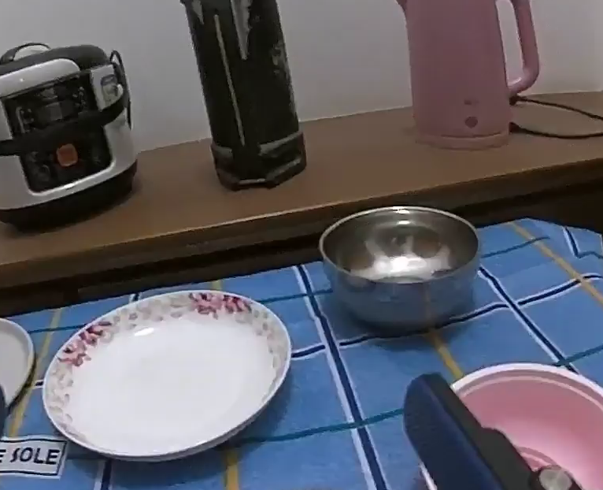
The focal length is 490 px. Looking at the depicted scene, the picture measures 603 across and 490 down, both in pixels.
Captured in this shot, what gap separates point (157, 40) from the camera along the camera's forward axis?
736mm

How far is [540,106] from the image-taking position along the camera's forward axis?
781 millimetres

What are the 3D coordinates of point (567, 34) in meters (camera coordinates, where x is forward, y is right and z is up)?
(0.858, 0.603, 0.439)

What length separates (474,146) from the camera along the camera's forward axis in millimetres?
590

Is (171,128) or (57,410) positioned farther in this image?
(171,128)

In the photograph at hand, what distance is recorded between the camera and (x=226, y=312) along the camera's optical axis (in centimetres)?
37.3

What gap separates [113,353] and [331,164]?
363 mm

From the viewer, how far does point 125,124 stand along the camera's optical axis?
55.3 cm

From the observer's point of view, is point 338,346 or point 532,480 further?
point 338,346

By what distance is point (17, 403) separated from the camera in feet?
1.007

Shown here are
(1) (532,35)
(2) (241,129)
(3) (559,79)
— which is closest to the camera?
(2) (241,129)

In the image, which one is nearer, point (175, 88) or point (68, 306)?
point (68, 306)

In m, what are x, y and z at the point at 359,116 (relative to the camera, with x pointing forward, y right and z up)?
(0.828, 0.107, 0.223)

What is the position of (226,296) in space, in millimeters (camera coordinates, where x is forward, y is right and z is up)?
(374, -59, -41)

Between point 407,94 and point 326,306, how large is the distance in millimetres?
592

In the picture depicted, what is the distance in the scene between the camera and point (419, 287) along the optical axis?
1.028 feet

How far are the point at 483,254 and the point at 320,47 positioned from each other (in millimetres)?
514

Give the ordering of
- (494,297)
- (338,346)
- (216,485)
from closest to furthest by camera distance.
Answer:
(216,485), (338,346), (494,297)

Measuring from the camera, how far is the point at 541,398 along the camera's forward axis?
0.762ft

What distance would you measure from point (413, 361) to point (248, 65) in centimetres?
34.3

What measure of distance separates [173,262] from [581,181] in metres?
0.494

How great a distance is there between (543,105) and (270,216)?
622mm

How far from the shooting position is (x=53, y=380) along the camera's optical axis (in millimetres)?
294
